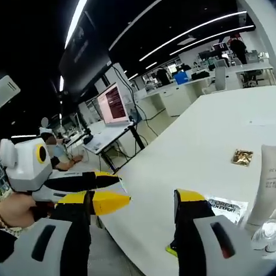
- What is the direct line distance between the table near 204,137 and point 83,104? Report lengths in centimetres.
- 572.2 centimeters
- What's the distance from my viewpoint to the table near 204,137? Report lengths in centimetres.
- 46.8 centimeters
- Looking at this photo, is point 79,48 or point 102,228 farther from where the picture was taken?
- point 79,48
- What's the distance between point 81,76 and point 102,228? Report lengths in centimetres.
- 75.9 centimeters
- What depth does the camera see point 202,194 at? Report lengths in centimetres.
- 25.8 centimeters
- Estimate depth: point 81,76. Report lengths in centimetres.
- 62.2 centimeters
